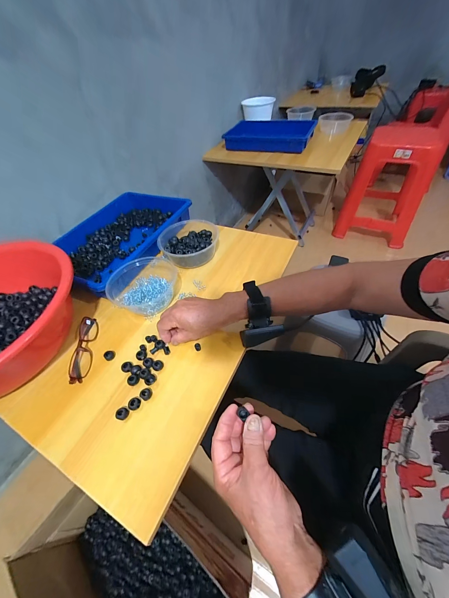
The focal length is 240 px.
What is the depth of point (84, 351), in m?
0.42
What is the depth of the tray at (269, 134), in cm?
108.0
